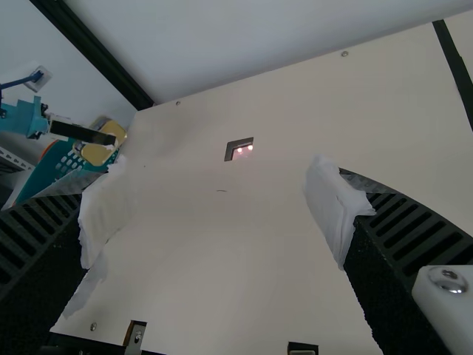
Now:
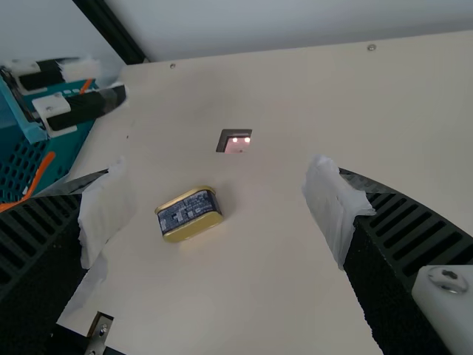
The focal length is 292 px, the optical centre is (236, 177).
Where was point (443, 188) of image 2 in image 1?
[427, 148]
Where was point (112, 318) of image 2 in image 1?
[145, 324]
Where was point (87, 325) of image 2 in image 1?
[122, 335]
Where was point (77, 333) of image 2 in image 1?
[112, 344]
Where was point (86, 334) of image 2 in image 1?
[121, 344]
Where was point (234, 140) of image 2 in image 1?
[239, 150]
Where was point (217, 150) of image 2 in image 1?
[225, 159]
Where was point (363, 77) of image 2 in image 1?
[341, 78]
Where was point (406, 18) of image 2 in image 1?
[367, 28]
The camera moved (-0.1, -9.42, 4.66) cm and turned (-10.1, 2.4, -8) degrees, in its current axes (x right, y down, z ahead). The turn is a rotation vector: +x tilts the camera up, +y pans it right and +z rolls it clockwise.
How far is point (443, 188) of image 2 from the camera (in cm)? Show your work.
Match in image 1: (427, 148)
Lens distortion: small
Corrected for the turn = (427, 148) rotated by (10.1, -2.4, 8) degrees = (420, 123)
Parallax in y = 123 - 188 = -65 px
Pixels from centre = 123 - 177 = -54 px
Depth = (focal length * move down - pixels from centre * move ahead) / parallax = (292 * (-9.42) - (-54) * 4.66) / (-65) = (-2750.64 - (-251.64)) / (-65) = -2499 / (-65) = 38.4 cm
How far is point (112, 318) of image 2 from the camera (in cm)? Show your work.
Match in image 1: (145, 324)
Lens distortion: small
Corrected for the turn = (145, 324) rotated by (10.1, -2.4, 8) degrees = (123, 252)
Parallax in y = 252 - 318 = -66 px
Pixels from centre = 252 - 177 = 75 px
Depth = (focal length * move down - pixels from centre * move ahead) / parallax = (292 * (-9.42) - 75 * 4.66) / (-66) = (-2750.64 - 349.5) / (-66) = -3100.14 / (-66) = 47.0 cm
